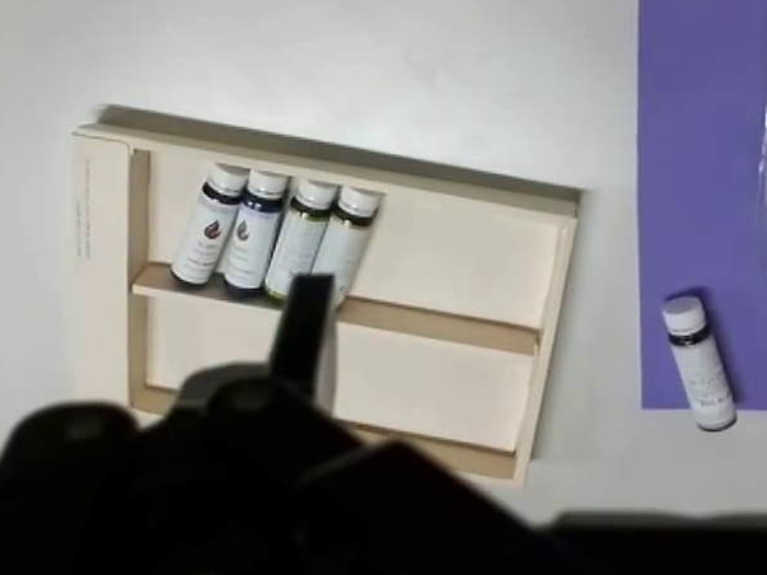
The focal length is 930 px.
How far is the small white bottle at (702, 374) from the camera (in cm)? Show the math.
True size ≈ 8.2 cm
Edge pixels: (678, 296), (720, 430)
Apparent size = sqrt((720 - 678)^2 + (430 - 296)^2) = 140 px
Distance = focal length * true size / apparent size = 930 * 8.2 / 140 = 54.5 cm
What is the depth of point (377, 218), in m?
0.540
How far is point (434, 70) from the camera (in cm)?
51.2
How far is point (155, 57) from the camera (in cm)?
53.1
